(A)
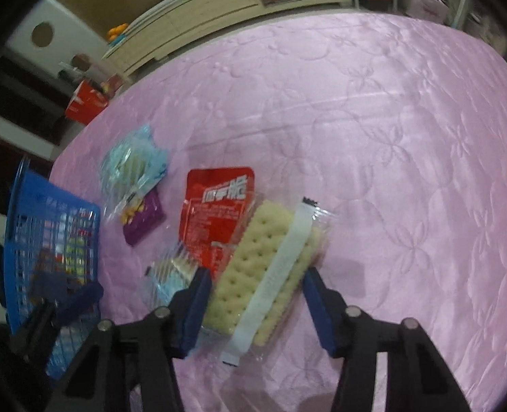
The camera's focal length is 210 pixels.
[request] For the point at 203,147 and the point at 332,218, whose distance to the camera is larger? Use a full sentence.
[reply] Looking at the point at 203,147 and the point at 332,218, the one further back is the point at 203,147.
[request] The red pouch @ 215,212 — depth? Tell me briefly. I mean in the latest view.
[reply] The red pouch @ 215,212 is at a depth of 6 inches.
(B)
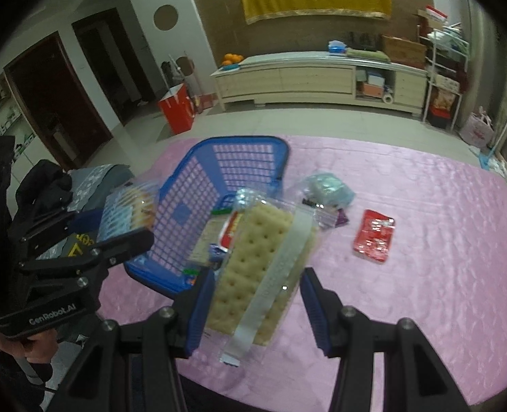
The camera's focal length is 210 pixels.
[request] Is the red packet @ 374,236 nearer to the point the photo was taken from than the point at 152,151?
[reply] yes
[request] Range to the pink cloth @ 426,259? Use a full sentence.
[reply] Relative to the camera, the pink cloth @ 426,259 sits at a depth of 10 inches.
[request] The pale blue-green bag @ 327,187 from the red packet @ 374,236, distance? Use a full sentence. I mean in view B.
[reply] The estimated distance from the red packet @ 374,236 to the pale blue-green bag @ 327,187 is 4 inches.
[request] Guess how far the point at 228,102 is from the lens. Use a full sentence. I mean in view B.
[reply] The camera is separated from the point at 228,102 by 65 inches.
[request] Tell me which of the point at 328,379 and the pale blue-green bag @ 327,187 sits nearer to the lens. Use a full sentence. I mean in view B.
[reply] Between the point at 328,379 and the pale blue-green bag @ 327,187, the one closer to the camera is the point at 328,379.
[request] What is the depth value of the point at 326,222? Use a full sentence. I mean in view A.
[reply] The camera is separated from the point at 326,222 by 5 inches.
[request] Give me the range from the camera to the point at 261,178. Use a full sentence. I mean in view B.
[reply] The camera sees the point at 261,178 at a depth of 15 inches.
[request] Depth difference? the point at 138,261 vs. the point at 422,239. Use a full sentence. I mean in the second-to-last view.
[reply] Relative to the point at 422,239, the point at 138,261 is further back by 3 inches.
